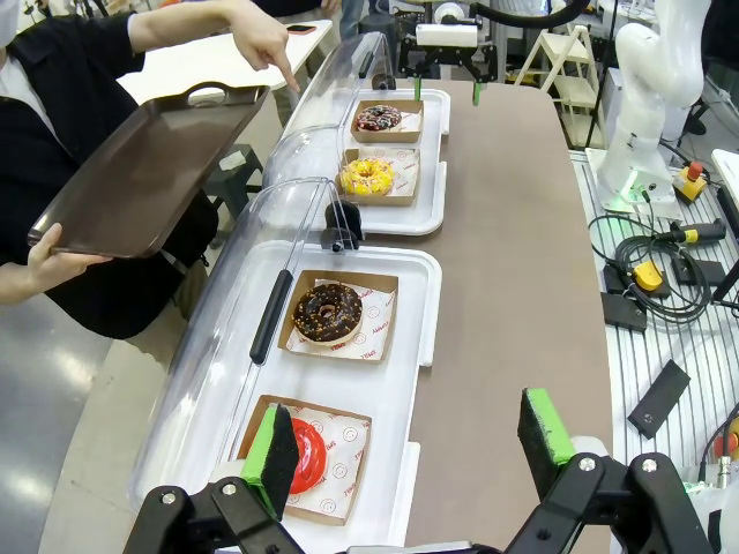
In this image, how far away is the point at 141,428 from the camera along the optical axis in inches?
54.65

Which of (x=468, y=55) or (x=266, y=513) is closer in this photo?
(x=266, y=513)

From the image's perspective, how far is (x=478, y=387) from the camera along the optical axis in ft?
1.656

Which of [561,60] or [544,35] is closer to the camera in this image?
[561,60]

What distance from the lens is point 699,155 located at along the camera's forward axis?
2.018 meters

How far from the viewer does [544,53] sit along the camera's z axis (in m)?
2.044

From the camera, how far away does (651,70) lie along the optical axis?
58.9cm

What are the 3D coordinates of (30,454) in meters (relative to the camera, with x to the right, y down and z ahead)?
(-1.533, 0.779, 1.332)

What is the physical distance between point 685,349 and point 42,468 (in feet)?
7.339

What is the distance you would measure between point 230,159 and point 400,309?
138.3 cm

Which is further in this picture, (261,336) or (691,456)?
(691,456)

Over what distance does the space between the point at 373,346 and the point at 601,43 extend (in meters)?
2.192

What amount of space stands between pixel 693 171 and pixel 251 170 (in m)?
1.613

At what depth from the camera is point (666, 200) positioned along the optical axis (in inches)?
32.23

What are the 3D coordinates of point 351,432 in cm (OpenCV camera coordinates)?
(-2.0, 17.8, 47.5)

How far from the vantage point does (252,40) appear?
1.757 feet

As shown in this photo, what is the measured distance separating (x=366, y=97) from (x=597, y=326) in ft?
2.239

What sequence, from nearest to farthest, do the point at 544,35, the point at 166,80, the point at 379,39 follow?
the point at 379,39 < the point at 166,80 < the point at 544,35

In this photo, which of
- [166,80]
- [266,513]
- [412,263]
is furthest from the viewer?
[166,80]

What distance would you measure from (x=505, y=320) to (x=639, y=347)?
0.329 meters

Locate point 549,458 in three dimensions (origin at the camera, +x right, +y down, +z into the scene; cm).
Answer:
(5.1, 5.0, 10.4)

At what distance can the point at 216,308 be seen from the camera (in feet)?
1.383

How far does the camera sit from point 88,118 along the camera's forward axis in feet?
1.718
